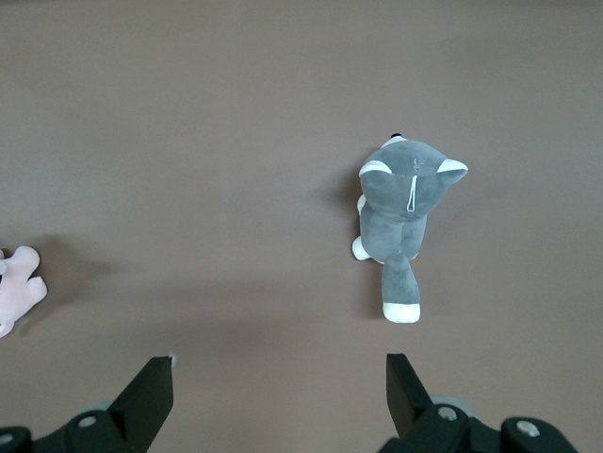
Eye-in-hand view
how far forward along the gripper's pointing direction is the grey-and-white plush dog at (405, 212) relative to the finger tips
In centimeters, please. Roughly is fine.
33

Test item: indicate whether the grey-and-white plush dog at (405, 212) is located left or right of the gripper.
right

